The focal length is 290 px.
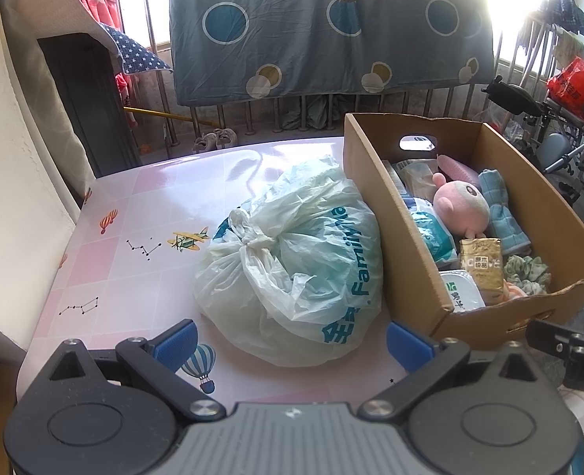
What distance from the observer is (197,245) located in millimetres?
424

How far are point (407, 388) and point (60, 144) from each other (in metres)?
0.659

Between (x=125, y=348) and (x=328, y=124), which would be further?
(x=328, y=124)

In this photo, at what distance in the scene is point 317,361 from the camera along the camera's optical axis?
0.879ft

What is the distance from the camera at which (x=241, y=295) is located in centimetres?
28.7

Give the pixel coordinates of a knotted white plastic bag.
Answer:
(289, 268)

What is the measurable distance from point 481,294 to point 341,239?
168 millimetres

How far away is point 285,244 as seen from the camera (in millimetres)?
300

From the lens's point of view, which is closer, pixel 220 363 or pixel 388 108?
pixel 220 363

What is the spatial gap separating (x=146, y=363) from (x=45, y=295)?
48.5 cm

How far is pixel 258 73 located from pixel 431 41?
36.85 inches

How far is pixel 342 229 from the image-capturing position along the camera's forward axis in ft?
0.980

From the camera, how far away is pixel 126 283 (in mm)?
383

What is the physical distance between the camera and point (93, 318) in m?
0.337

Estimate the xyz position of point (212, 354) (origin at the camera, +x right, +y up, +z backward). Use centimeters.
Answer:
(-8.8, -12.8, -29.6)

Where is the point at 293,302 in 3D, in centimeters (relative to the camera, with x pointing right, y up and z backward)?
(0.1, -5.9, -26.1)

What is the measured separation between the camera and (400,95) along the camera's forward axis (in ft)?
4.793

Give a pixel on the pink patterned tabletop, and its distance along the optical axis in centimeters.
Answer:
[139, 268], 40.3 centimeters

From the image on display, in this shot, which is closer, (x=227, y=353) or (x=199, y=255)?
(x=227, y=353)
